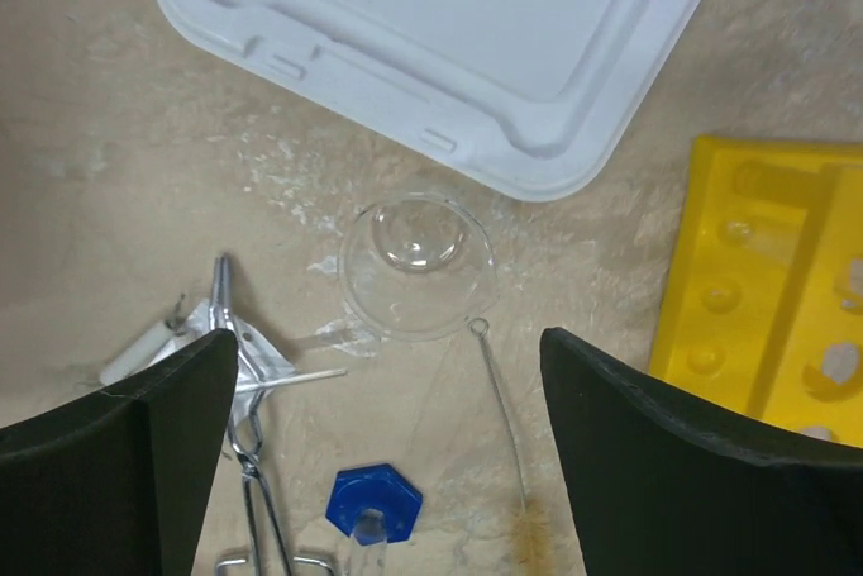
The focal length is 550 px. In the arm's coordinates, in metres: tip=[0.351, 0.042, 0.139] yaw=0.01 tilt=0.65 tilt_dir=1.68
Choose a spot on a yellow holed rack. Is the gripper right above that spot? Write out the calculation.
Yellow holed rack: pixel (791, 317)
Going straight down, the gripper lands at: (410, 249)
Offset right in the picture ≈ 0.129 m
Offset up in the picture ≈ -0.004 m
Picture right, in the arm's axes = (cos(yaw), sin(yaw)) = (cos(0.01), sin(0.01)) = (1.000, 0.010)
Picture up, in the arm's axes = (-sin(yaw), cos(yaw)) = (-0.010, 1.000)
Move = offset right · picture right + offset up · picture up = 0.129 · (1.000, 0.010) + (-0.004) · (-0.010, 1.000) = (0.129, -0.003) m
Goal = tip + move = (0.351, 0.042) + (0.129, -0.003) = (0.480, 0.039) m
Distance to move = √(0.129² + (-0.003)²) = 0.129 m
Lined up (within 0.02 m)? 0.129 ≥ 0.02, so no
